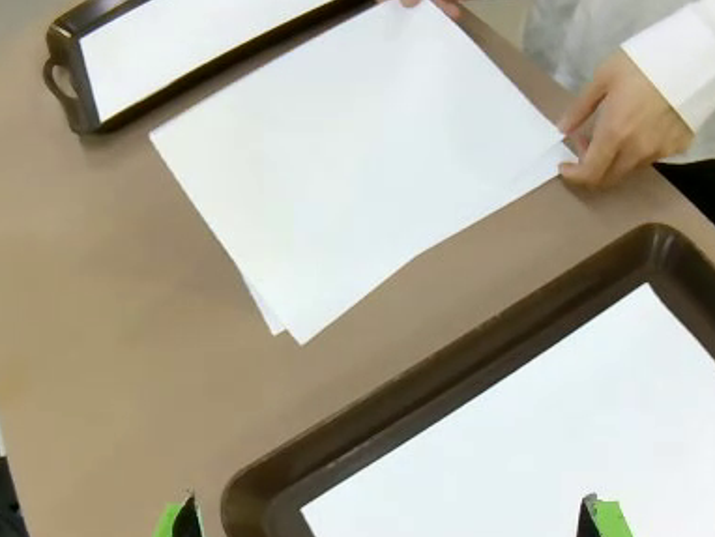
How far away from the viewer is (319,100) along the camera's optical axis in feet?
2.133

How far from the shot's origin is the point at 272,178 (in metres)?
0.607

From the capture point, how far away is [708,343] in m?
0.435

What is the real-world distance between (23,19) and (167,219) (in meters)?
2.709

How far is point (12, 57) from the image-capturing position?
0.849 metres

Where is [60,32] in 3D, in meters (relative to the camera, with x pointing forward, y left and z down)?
(0.804, 0.395, -0.316)

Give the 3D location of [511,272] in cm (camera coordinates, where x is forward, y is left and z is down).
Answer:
(50.7, -11.8, 0.2)

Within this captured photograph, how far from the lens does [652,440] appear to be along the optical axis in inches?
16.08

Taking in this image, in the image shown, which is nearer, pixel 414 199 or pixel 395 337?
pixel 395 337

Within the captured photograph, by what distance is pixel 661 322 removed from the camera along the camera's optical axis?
1.480 feet

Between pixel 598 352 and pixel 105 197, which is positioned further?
pixel 105 197

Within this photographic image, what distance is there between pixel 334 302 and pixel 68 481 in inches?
10.22

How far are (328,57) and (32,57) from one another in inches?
17.71

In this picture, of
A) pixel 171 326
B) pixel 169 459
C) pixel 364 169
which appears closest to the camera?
pixel 169 459

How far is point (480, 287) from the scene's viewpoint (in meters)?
0.506

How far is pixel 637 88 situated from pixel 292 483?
37.2cm

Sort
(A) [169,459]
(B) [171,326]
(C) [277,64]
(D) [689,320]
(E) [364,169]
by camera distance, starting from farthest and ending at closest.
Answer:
(C) [277,64] → (E) [364,169] → (B) [171,326] → (A) [169,459] → (D) [689,320]

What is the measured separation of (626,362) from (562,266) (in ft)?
0.305

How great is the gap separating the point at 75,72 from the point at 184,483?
0.552m

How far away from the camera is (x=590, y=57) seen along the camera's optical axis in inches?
25.59

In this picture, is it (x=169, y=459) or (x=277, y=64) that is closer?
(x=169, y=459)

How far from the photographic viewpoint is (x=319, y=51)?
0.692m

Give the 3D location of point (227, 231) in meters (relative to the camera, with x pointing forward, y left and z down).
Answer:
(0.586, 0.114, -0.033)
